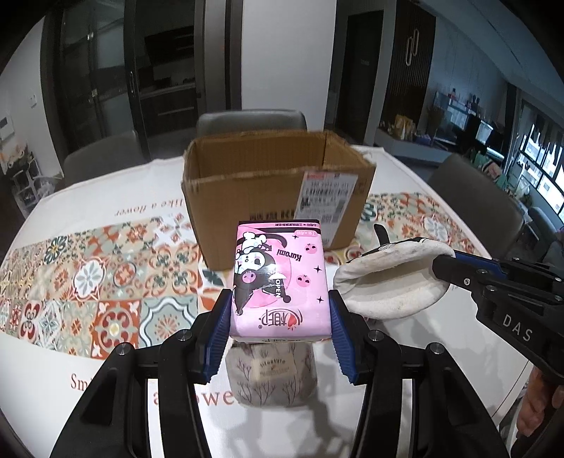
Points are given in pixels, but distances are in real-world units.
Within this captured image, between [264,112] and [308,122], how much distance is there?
2.903ft

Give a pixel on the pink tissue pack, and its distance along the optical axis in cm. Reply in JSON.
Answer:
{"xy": [280, 282], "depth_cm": 10.8}

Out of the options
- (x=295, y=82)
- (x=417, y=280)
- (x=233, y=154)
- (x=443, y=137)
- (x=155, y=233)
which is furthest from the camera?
(x=443, y=137)

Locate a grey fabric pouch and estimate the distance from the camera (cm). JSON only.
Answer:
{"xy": [271, 375], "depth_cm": 20.0}

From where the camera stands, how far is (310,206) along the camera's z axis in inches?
10.21

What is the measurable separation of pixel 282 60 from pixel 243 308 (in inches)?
57.09

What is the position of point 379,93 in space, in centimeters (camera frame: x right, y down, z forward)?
(120.5, -176.9, 197.6)

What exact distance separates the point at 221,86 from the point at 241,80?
18.1cm

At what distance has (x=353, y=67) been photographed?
2.297 m

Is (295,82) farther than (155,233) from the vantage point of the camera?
Yes

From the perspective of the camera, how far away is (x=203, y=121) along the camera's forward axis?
23.07 inches

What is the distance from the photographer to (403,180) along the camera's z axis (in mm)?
545

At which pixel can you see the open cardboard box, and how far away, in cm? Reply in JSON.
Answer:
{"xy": [279, 190], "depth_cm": 23.1}

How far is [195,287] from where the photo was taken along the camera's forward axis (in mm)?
286

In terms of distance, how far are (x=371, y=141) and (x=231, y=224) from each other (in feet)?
9.177

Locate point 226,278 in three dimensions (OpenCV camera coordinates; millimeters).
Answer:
(-76, 56, 301)

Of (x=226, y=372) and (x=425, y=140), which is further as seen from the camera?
(x=425, y=140)

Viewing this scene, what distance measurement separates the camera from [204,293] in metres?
0.281

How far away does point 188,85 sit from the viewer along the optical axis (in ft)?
7.479

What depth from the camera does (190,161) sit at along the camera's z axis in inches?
10.10
